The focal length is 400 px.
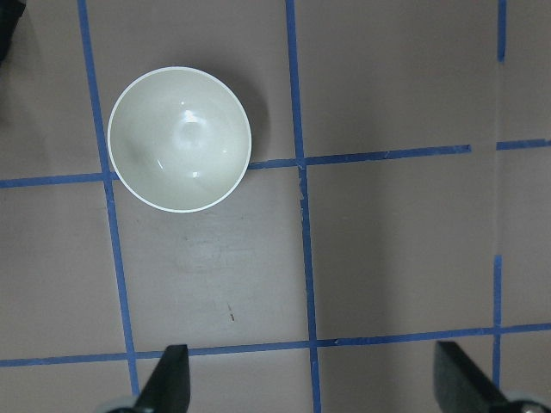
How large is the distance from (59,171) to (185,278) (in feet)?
0.667

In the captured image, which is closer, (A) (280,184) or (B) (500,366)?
(A) (280,184)

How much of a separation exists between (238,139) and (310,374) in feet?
1.059

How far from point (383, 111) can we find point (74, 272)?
17.19 inches

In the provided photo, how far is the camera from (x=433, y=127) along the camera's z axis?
48.1cm

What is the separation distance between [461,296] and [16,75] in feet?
2.014

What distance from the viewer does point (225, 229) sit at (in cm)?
50.4

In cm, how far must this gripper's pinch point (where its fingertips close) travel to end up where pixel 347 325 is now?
38.3

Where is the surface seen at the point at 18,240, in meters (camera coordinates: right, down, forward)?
(-0.329, 0.041, 0.506)

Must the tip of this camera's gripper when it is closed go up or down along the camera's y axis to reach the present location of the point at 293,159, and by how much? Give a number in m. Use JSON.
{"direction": "up", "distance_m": 0.117}

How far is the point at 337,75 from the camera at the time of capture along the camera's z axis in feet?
1.548

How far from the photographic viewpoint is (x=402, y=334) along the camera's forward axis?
1.718ft

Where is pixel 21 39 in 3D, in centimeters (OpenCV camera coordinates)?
(-30.2, -19.9, 46.7)

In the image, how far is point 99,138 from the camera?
0.487 metres

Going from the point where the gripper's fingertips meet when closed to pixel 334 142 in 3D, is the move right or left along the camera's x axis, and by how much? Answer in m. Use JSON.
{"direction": "right", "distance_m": 0.056}

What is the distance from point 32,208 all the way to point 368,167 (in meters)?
0.422

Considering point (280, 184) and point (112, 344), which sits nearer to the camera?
point (280, 184)

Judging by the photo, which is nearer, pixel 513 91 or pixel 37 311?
pixel 513 91

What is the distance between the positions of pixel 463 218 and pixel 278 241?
23.3 centimetres

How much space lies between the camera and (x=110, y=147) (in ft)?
1.372

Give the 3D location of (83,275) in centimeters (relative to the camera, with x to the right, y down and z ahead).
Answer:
(-25.0, 8.7, 51.3)

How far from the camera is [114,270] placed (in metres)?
0.512

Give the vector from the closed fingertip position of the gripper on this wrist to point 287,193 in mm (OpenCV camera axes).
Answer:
(0, -76, 335)

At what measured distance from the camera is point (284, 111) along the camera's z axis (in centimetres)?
48.0

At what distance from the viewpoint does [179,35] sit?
1.534ft
